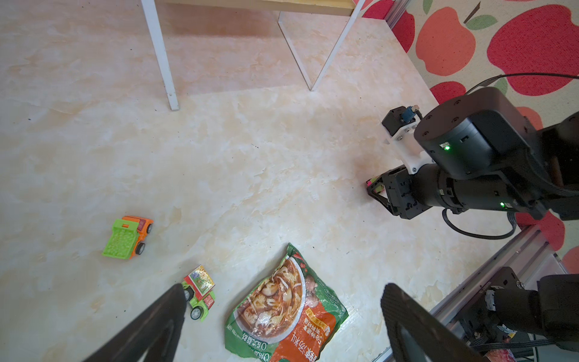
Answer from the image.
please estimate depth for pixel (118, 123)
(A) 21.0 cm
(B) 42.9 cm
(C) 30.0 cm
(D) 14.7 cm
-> C
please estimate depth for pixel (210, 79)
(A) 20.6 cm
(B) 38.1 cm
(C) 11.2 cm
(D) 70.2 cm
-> B
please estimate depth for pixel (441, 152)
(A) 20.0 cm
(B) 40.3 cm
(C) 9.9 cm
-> A
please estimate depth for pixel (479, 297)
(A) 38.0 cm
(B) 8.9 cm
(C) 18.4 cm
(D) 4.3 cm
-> A
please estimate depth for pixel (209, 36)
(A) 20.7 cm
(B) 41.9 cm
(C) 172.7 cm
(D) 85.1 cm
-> B
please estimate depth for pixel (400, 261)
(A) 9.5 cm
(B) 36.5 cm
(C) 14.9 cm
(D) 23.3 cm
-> B
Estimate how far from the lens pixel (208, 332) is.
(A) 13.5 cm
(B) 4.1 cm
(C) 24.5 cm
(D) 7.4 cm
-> C
